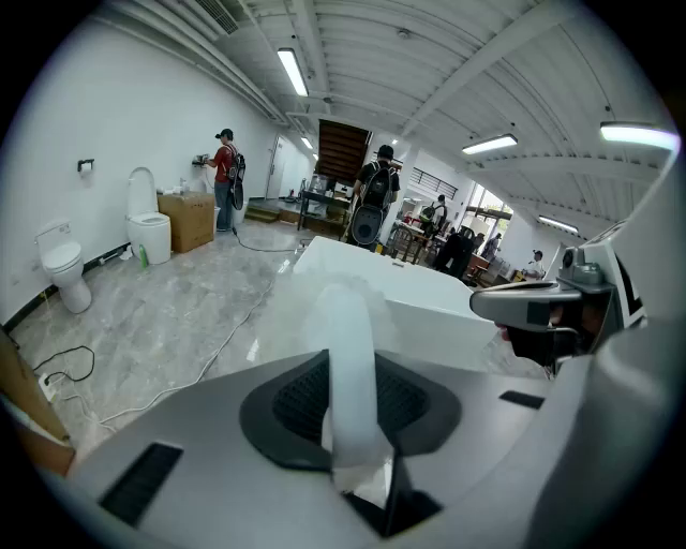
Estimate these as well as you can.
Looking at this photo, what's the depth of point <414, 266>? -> about 1303 millimeters
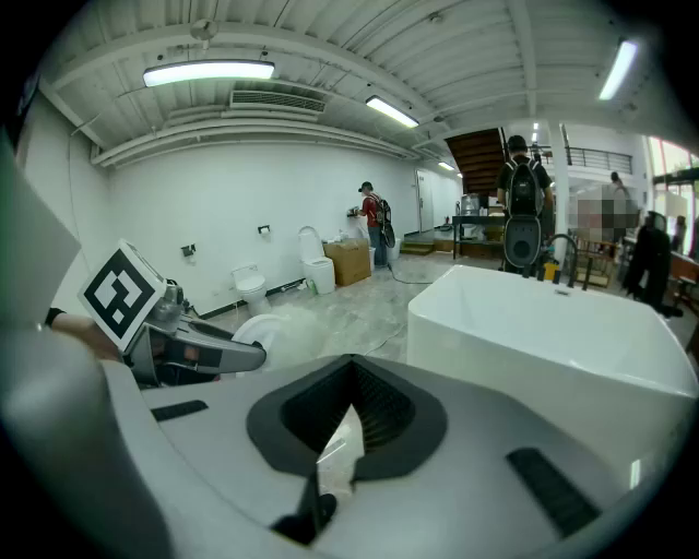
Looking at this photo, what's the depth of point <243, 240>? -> about 2144 millimeters
